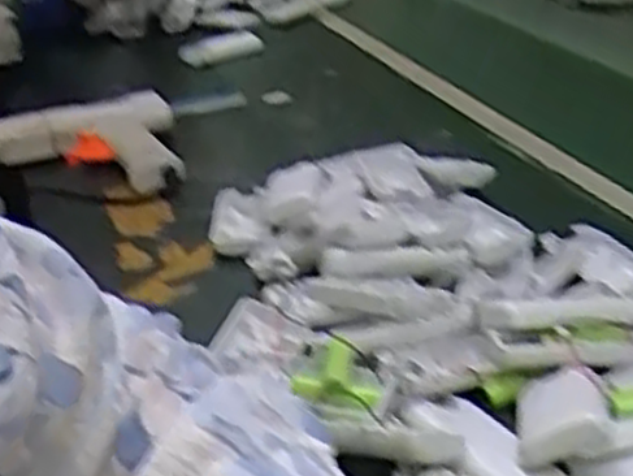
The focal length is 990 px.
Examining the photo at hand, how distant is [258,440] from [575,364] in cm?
23.6

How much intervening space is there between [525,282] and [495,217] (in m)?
0.06

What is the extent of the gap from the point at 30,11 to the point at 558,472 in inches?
36.92

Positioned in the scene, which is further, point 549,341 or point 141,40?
point 141,40

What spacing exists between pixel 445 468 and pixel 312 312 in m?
0.18

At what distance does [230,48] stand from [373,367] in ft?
2.31

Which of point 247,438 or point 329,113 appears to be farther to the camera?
point 329,113

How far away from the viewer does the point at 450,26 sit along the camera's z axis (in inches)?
52.63

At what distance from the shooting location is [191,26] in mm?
1225

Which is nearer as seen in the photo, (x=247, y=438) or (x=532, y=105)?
(x=247, y=438)

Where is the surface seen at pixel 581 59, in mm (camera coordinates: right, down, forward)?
(282, -190, 1061)

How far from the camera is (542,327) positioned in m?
0.53

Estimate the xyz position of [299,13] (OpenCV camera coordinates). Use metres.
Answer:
(-0.021, -0.281, 1.259)

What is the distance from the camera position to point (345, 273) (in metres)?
0.61

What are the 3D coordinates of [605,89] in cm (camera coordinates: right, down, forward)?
(30.2, -15.6, 104.2)

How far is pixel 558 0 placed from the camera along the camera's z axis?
116.5 centimetres

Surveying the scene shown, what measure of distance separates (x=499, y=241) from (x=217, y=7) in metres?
0.69

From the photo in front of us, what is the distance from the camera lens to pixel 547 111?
1190 mm

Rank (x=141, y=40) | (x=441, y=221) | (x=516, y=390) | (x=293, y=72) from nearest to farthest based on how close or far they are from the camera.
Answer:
1. (x=516, y=390)
2. (x=441, y=221)
3. (x=293, y=72)
4. (x=141, y=40)

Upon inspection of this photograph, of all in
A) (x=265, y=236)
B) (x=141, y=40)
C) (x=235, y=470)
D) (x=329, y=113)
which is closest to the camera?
(x=235, y=470)

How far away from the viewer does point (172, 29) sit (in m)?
1.23

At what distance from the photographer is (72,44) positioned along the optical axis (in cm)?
117.5

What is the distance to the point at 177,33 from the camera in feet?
3.98
